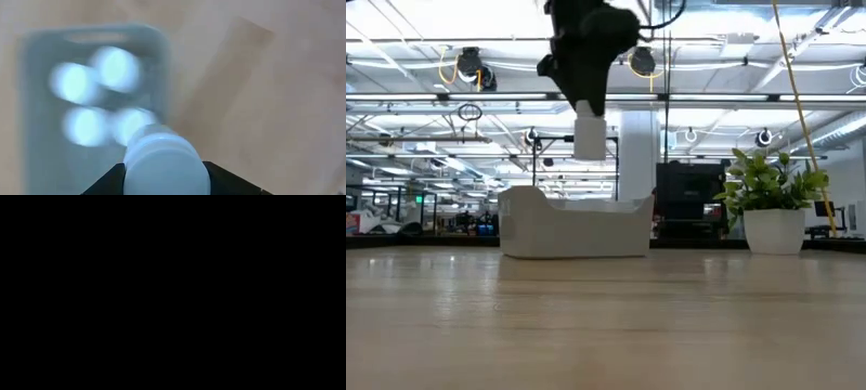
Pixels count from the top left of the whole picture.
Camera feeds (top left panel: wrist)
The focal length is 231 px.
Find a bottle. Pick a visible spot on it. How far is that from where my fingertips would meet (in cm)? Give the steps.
Where the fingertips would meet: pixel (162, 169), depth ~ 11.0 cm
Bottle: pixel (166, 185), depth ~ 8.8 cm
Forward = object depth - fingertip depth = 8.8 - 11.0 = -2.2 cm
Right of the fingertips ~ 0.0 cm
Down from the fingertips ~ 0.2 cm
Total distance = sqrt(forward**2 + right**2 + down**2) = sqrt((-2.2)**2 + 0.0**2 + 0.2**2) = 2.2 cm
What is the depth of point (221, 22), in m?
0.254
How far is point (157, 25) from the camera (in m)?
0.262
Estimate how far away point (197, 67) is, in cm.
26.1
